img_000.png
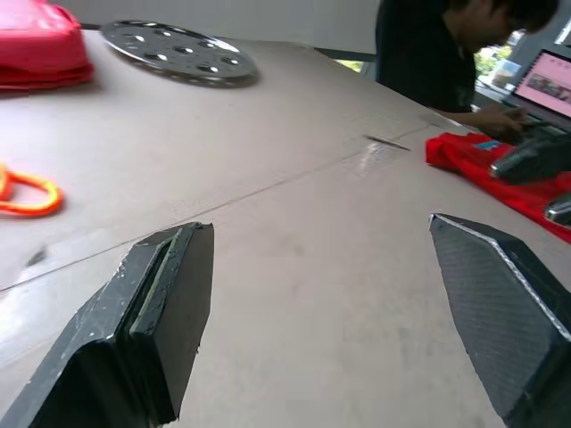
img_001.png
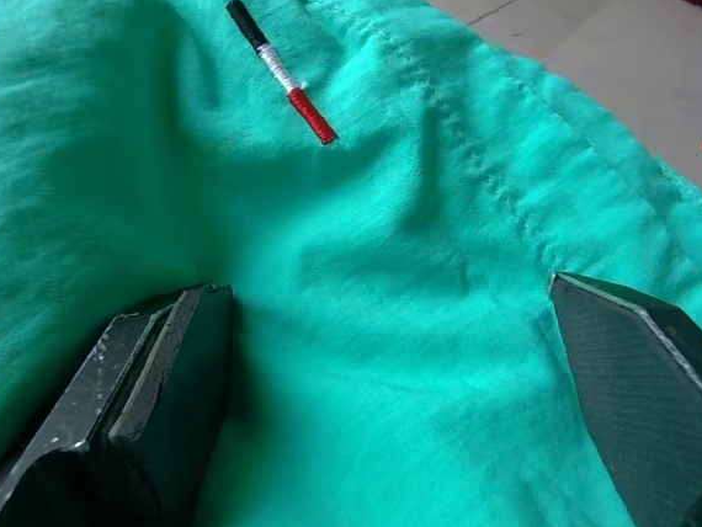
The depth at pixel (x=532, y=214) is 11.3 cm.
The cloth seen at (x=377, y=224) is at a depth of 10.2 cm.
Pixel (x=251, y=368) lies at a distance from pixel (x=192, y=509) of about 2.7 cm.
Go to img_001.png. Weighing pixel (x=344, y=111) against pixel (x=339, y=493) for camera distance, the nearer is pixel (x=339, y=493).
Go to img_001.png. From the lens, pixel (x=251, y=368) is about 9.0 cm away.
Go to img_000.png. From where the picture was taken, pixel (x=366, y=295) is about 21.6 cm away.
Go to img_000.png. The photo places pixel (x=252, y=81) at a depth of 46.8 cm.
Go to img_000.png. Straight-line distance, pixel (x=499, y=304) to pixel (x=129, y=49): 43.0 cm.
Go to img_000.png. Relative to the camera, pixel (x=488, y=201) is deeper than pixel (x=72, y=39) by 7.5 cm.
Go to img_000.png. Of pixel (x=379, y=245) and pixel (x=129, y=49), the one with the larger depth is pixel (x=129, y=49).
